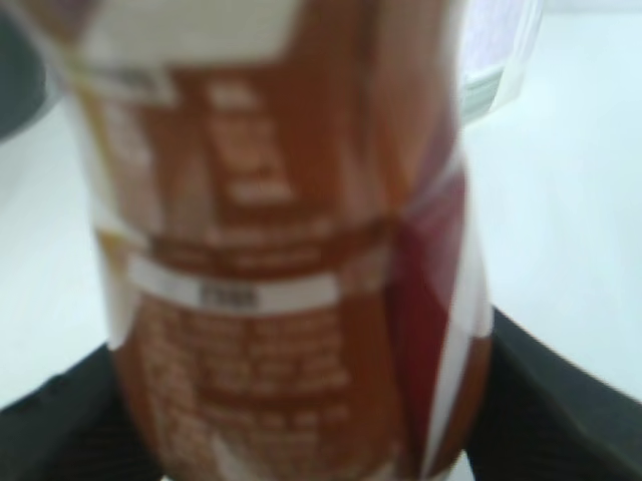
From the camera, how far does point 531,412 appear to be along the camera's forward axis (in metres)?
0.073

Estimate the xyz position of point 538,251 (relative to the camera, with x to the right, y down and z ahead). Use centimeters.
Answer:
(6.2, 0.8, 14.4)

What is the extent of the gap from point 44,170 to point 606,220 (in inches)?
7.54

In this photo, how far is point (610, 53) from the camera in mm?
220

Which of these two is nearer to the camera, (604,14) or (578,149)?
(578,149)

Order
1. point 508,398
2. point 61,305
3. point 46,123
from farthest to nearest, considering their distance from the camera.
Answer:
point 46,123 → point 61,305 → point 508,398

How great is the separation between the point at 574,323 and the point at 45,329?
140 mm

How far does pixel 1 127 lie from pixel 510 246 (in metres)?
0.204

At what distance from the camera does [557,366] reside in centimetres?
7.8

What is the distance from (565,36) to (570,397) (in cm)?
21.3

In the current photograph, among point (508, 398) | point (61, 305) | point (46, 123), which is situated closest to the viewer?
point (508, 398)

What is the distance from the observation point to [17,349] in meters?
0.132

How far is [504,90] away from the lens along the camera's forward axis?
0.191 metres

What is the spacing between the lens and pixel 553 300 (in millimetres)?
132

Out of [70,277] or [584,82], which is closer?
[70,277]

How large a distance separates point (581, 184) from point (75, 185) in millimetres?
172

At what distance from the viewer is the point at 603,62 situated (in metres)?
0.215

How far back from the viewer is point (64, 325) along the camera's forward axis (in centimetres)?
13.6

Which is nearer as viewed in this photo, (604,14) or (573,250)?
(573,250)

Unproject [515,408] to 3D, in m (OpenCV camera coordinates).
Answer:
(0.030, 0.029, 0.077)

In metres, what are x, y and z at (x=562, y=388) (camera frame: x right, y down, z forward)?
(0.035, 0.024, 0.072)

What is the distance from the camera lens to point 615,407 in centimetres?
6.8

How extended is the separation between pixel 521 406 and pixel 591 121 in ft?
0.480
